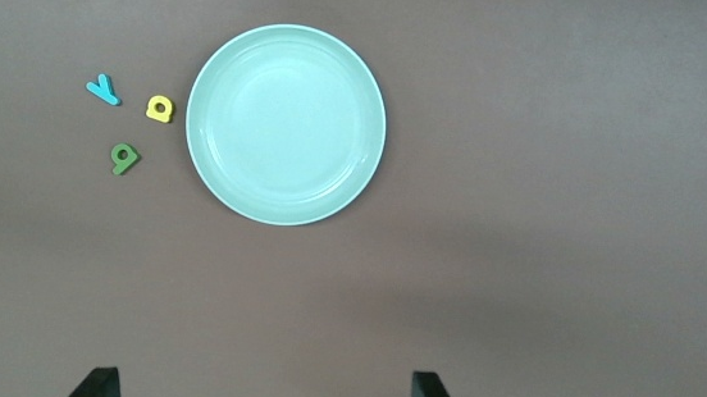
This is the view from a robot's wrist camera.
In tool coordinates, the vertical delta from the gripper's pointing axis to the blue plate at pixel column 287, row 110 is 11cm up.
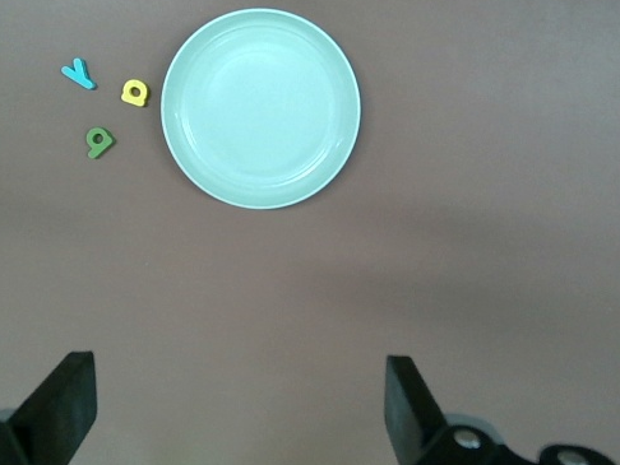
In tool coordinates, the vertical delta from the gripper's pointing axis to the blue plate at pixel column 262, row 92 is 12cm up.
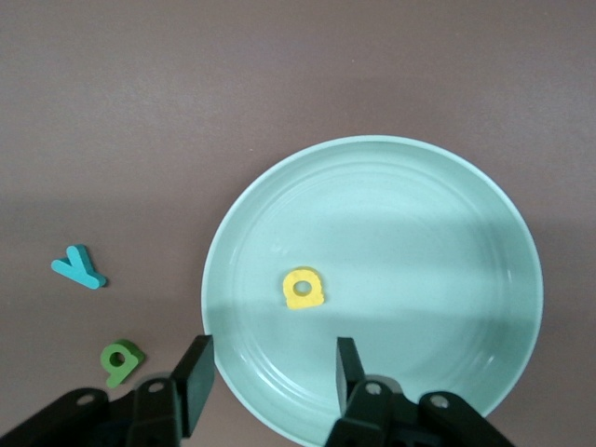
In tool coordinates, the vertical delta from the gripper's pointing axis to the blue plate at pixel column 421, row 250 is 4cm up.
